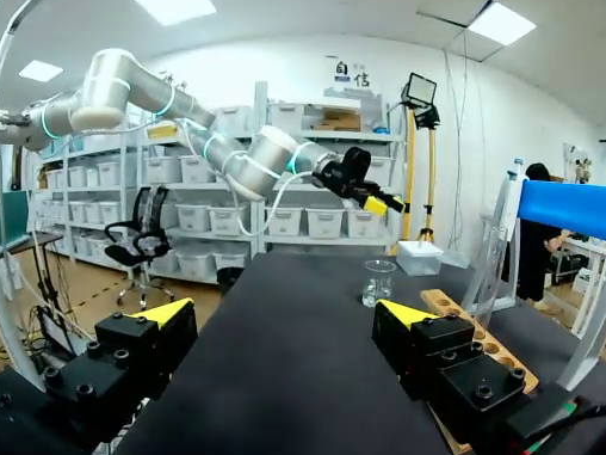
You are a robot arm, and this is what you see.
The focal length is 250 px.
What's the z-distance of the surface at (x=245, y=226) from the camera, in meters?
2.054
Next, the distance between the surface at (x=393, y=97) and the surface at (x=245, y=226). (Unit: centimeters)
193.6
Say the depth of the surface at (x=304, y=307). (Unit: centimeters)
47.8
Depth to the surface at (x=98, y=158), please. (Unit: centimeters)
233.6
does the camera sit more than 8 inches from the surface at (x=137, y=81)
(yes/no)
yes
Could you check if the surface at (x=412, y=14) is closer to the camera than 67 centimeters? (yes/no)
no
